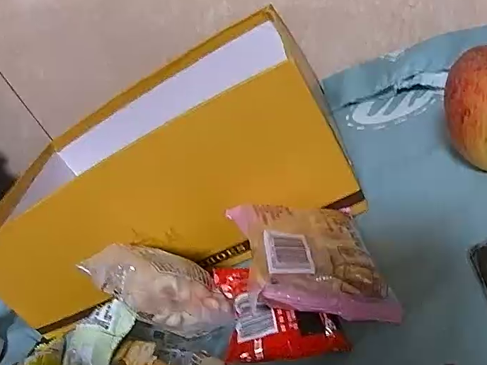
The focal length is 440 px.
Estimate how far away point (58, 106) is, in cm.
50.1
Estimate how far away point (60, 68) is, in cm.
46.8
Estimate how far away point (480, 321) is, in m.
0.184
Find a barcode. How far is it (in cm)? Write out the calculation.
Pixel: (287, 252)
Edge pixels: (266, 251), (310, 251)
Span in the image = 310 - 266 = 44 px
Physical span ≈ 2.2 cm
Distance from the camera = focal length × physical span / span in the image = 440 × 2.2 / 44 = 22.0 cm
